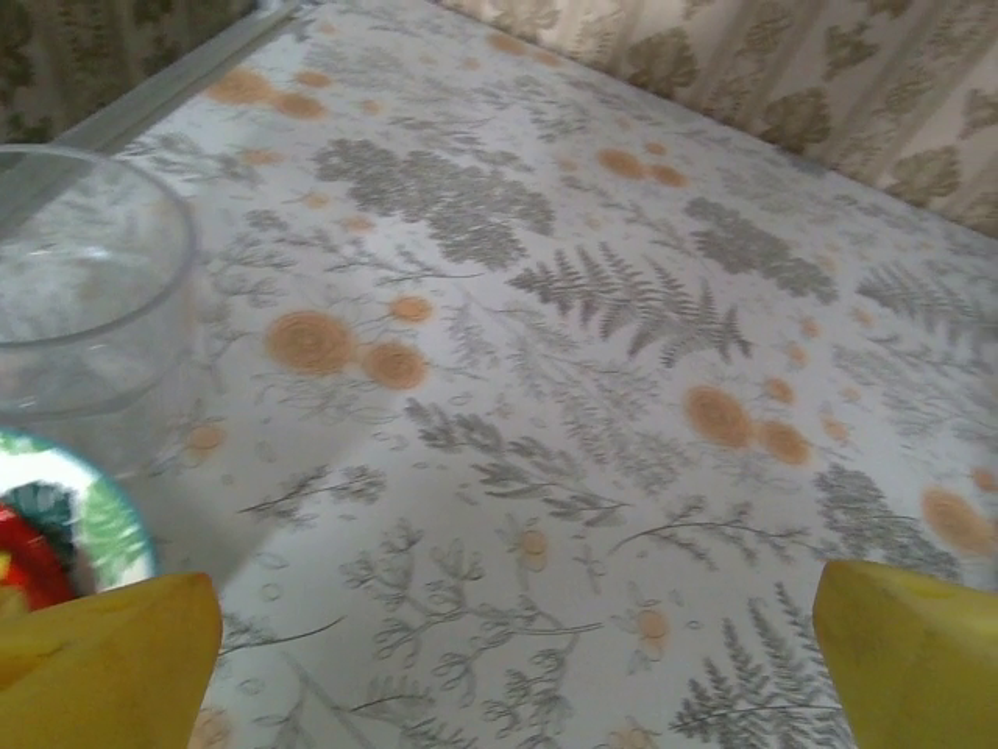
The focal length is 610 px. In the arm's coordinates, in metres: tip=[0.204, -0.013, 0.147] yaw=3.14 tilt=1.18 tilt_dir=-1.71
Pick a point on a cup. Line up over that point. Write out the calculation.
Cup: pixel (78, 295)
Going straight down, the gripper lands: below the picture
Offset right in the picture: about -0.140 m
Offset up in the picture: about 0.143 m
Picture right, in the arm's axes = (cos(yaw), sin(yaw)) = (cos(3.14), sin(3.14)) = (-1.000, 0.002)
Picture up, in the arm's axes = (-sin(yaw), cos(yaw)) = (-0.002, -1.000)
Move = offset right * picture right + offset up * picture up = -0.140 * (-1.000, 0.002) + 0.143 * (-0.002, -1.000) = (0.140, -0.143) m
Target = tip + move = (0.204, -0.013) + (0.140, -0.143) = (0.344, -0.156) m
Length of the move = sqrt(0.140^2 + (-0.143)^2) = 0.200 m
Lined up before the move (within 0.02 m)? 0.200 >= 0.02, so no
